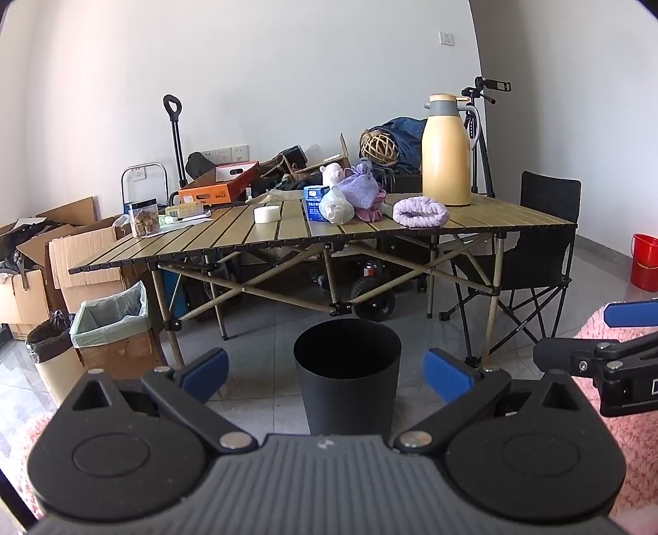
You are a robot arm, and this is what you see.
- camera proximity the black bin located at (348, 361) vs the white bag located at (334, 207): The white bag.
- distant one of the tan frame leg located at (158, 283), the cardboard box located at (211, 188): The cardboard box.
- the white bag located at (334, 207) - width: 7.0 cm.
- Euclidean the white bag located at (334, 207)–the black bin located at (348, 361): 37.5 cm.
